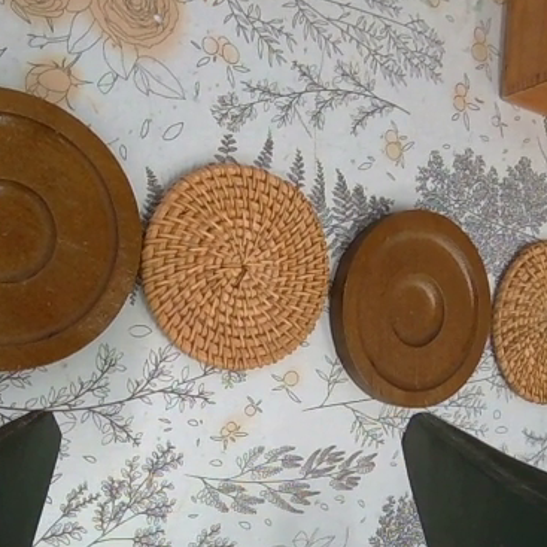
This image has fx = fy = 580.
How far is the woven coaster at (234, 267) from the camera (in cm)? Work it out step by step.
True size ≈ 9.5 cm
Edge pixels: (235, 166), (235, 368)
Size in the image = 368 - 166 = 202 px
Depth = focal length · true size / size in the image = 580 · 9.5 / 202 = 27.3 cm
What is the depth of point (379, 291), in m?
0.309
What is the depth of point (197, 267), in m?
0.263
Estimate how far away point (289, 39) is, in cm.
28.7
